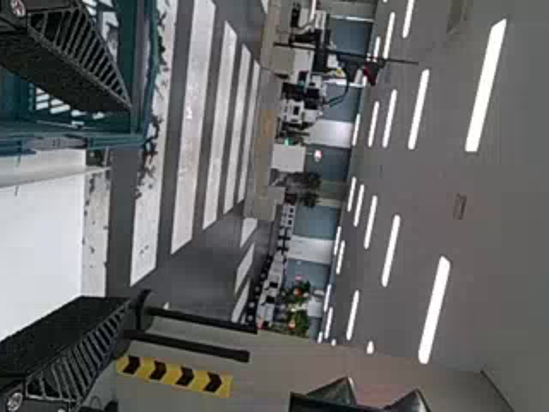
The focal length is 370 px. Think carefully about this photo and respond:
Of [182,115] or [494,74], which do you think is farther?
[494,74]

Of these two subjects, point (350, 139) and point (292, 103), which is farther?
point (350, 139)

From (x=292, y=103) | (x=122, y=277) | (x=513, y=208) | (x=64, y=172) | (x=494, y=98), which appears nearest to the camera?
(x=64, y=172)

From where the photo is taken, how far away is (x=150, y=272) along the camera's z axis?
9.337 ft

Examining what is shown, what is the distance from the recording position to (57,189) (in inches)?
20.70

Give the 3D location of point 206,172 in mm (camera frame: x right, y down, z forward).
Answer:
(-726, -358, 3952)

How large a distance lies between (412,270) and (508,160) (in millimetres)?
2393

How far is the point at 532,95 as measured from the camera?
9.638 ft

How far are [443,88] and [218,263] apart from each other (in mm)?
3901

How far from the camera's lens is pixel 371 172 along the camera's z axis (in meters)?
9.58

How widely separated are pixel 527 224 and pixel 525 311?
0.62 metres

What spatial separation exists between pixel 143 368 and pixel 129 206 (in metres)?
1.09

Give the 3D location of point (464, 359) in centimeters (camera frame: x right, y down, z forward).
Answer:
(167.0, 135.7, 332.9)

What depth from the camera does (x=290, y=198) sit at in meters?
13.21

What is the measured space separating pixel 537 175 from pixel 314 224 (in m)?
10.40

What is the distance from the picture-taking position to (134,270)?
2559mm

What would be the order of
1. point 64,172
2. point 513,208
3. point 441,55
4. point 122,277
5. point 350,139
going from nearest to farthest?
point 64,172, point 122,277, point 513,208, point 441,55, point 350,139

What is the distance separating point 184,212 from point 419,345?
10.452 feet

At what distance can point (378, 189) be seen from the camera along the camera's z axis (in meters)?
8.46

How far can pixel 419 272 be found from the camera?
487.9 cm

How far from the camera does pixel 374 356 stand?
119.03 inches

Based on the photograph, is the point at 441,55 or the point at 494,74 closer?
the point at 494,74

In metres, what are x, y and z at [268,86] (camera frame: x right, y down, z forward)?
(-0.117, -2.210, 6.866)
